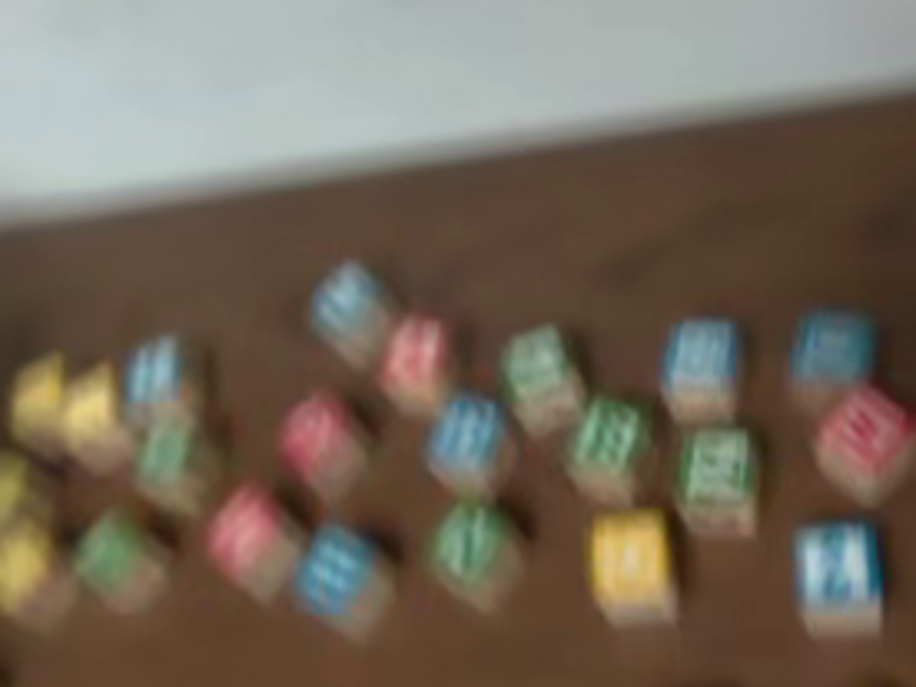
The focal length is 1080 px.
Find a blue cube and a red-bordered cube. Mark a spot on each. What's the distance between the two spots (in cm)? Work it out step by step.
Blue cube: pixel (838, 545), depth ≈ 42.0 cm
Red-bordered cube: pixel (867, 429), depth ≈ 44.1 cm
Gap in the image plane ≈ 4.8 cm
Depth gap = 44.1 − 42.0 = 2.1 cm
Total distance = √(gap in the image plane² + depth gap²) = √(4.8² + 2.1²) = 5.2 cm
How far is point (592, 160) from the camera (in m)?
0.609
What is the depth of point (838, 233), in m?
0.532
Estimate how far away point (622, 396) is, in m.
0.521
